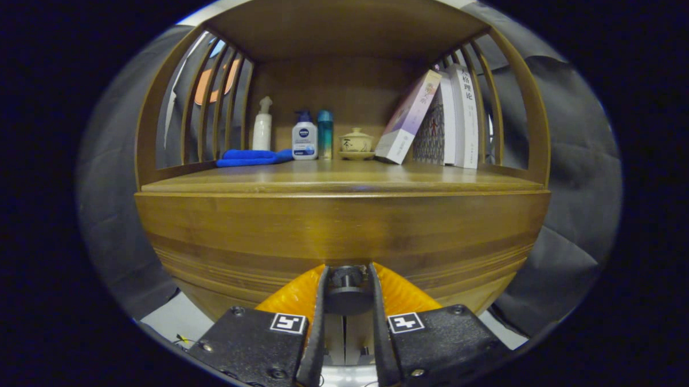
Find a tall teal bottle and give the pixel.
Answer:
(325,134)

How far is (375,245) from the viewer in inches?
5.54

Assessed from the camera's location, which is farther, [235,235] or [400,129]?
[400,129]

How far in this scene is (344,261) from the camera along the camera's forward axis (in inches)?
5.62

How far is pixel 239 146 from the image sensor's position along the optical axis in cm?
43.4

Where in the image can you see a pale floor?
(174, 317)

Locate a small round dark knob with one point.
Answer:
[347,283]

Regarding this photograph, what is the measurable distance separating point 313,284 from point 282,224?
5.7 centimetres

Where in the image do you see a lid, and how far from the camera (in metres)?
[356, 133], 0.394 metres

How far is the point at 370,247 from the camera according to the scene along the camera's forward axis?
0.141 meters

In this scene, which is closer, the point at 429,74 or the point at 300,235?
the point at 300,235

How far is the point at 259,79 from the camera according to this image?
40.6 cm

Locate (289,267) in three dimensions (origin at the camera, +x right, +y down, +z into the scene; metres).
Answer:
(-0.048, 0.074, 0.143)

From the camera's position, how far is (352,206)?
0.133m

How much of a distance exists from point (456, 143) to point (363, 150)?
0.200 metres

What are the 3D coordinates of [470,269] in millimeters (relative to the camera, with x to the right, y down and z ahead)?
(140, 99, 152)

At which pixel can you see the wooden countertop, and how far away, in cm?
[346, 182], 13.8 cm

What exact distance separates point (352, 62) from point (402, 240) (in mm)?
556

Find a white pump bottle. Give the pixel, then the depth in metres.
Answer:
[262,131], 0.411 metres

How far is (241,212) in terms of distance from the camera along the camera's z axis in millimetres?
132

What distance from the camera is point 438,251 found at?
0.146 meters

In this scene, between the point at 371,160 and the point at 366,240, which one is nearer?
the point at 366,240

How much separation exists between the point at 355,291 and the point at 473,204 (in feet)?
0.425
